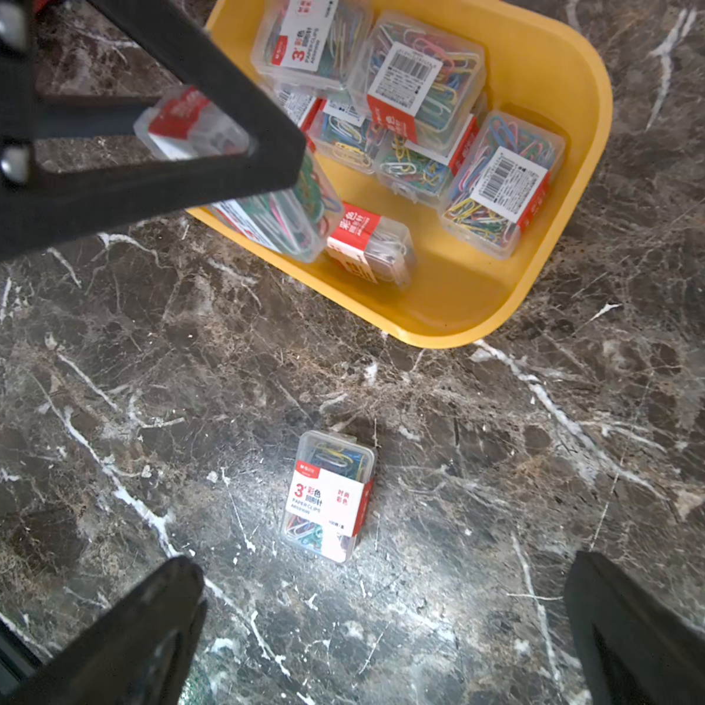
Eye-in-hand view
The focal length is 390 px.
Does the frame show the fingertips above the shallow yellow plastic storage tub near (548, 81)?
No.

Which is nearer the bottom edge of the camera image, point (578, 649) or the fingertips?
Point (578, 649) is closer to the bottom edge than the fingertips.

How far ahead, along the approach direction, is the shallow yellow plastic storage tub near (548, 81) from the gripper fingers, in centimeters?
Estimated 19.1 centimeters.

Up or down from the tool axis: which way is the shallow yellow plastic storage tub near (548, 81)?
It's up.

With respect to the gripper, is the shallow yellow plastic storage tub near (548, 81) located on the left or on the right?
Right.

